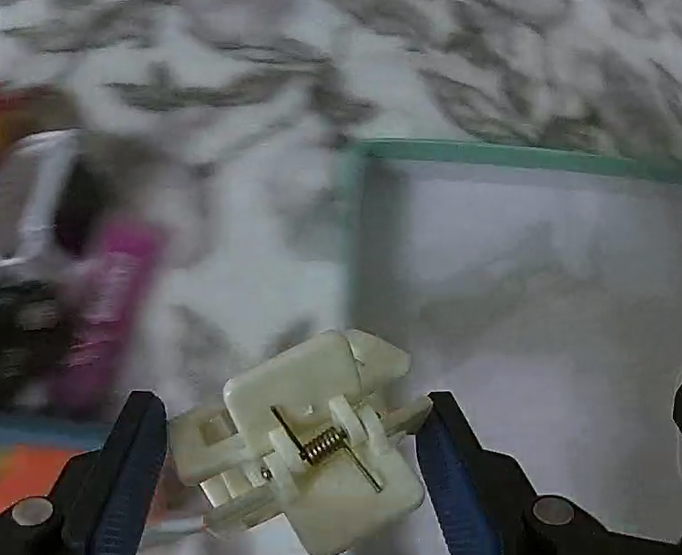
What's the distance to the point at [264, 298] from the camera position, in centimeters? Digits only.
21.6
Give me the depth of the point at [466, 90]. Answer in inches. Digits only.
9.9
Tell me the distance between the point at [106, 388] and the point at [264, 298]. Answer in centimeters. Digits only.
7.1
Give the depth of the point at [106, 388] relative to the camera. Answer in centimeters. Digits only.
19.6
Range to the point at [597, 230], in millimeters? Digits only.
244
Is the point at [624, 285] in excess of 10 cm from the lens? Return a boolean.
True
